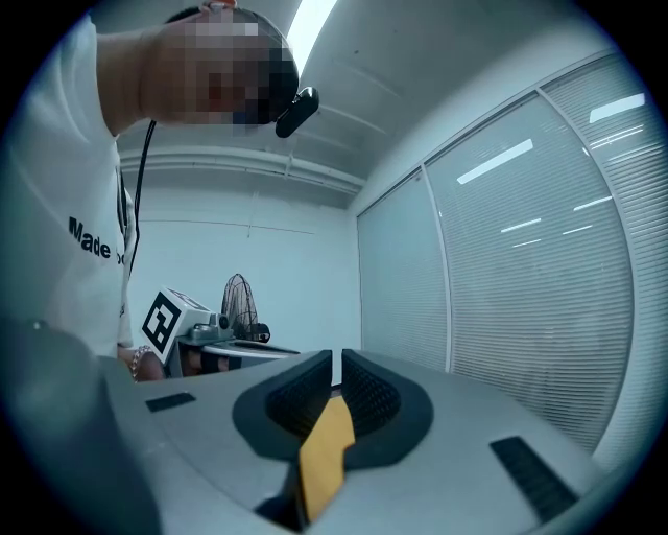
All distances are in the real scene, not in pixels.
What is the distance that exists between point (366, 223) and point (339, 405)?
1.81 m

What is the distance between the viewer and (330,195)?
226.4cm

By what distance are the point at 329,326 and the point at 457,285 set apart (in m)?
1.40

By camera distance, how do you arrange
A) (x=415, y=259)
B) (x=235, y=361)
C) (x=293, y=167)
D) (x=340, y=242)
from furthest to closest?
(x=340, y=242) → (x=293, y=167) → (x=415, y=259) → (x=235, y=361)

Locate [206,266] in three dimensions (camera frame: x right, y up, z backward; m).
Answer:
(-1.446, 0.041, -1.462)

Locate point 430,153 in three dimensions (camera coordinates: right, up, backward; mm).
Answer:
(769, 961, -998)

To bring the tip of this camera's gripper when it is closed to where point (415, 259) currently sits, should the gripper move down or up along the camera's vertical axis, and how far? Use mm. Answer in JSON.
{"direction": "up", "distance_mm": 143}

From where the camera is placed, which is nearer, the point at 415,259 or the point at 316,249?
the point at 415,259

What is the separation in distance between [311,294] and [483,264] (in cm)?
163.6

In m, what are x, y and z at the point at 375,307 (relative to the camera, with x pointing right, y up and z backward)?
(0.424, -0.405, -1.671)

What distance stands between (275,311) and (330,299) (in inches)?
25.99

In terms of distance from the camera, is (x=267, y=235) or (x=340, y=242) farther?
(x=340, y=242)

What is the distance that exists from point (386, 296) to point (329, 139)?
2117 millimetres

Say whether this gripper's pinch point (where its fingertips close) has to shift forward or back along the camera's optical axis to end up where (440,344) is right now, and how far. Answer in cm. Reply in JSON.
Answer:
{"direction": "forward", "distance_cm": 83.5}

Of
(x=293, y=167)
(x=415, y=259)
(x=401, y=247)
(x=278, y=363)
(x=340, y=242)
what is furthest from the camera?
(x=340, y=242)

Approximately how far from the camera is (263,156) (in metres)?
1.38

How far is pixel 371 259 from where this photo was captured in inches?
70.31

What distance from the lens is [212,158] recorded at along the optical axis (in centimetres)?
124.7

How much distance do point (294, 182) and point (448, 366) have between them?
2.65 meters

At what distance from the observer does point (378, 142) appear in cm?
159.0

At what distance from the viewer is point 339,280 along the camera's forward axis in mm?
1997

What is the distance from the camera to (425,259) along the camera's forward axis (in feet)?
3.72

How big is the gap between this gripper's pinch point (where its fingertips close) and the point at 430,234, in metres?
1.27

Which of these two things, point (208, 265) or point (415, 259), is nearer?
point (415, 259)

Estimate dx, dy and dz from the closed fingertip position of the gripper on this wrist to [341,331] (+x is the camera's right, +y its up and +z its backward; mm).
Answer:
(74, -695, -1752)

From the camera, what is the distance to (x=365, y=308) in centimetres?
183.1

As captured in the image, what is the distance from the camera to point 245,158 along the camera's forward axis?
137.4 cm
